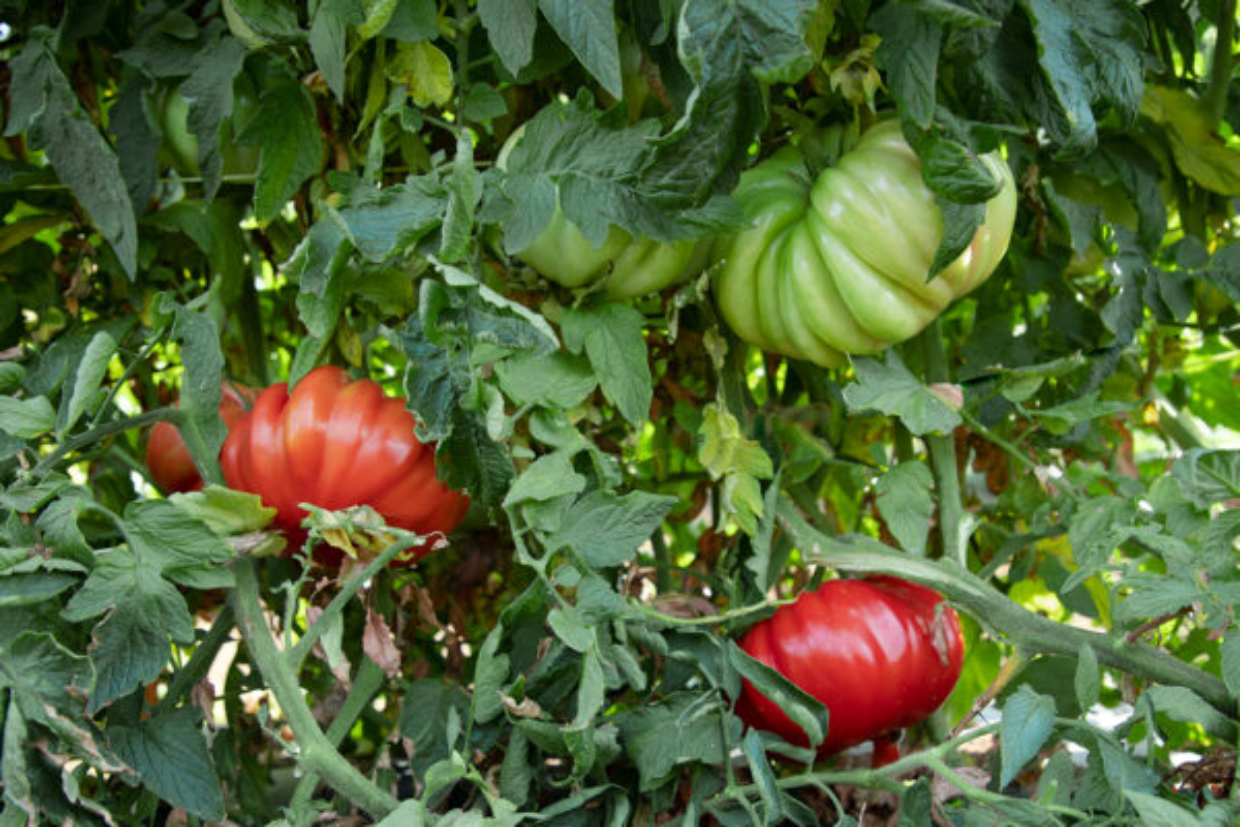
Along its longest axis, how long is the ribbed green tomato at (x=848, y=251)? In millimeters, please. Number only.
123
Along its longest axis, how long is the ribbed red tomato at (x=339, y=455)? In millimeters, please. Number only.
97
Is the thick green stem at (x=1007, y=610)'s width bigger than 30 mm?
No.
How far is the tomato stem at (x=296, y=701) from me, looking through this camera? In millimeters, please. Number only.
660
